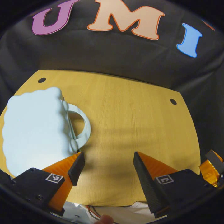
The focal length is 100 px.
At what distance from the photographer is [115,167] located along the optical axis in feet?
0.966

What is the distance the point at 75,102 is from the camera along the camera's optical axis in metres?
0.432

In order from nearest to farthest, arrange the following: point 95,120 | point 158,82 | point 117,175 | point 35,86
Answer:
point 117,175 < point 95,120 < point 35,86 < point 158,82

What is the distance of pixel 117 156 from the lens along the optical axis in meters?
0.319

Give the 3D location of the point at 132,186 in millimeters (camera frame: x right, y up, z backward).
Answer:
(73, -299, -255)

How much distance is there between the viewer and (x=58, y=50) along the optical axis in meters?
0.405

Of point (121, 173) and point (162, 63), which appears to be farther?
point (162, 63)

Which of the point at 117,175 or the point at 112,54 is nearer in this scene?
the point at 117,175

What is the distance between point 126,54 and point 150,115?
0.378 m

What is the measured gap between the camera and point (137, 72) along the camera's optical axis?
1.765ft

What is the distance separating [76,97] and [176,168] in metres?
0.601

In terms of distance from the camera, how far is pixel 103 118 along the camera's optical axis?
0.404 meters

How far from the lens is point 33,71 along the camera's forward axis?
20.96 inches

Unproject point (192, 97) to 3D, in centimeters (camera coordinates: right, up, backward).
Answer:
(61.4, 13.0, -57.0)

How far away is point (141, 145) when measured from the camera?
360 mm

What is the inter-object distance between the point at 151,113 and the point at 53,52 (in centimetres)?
68.0

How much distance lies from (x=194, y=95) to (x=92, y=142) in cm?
77.1
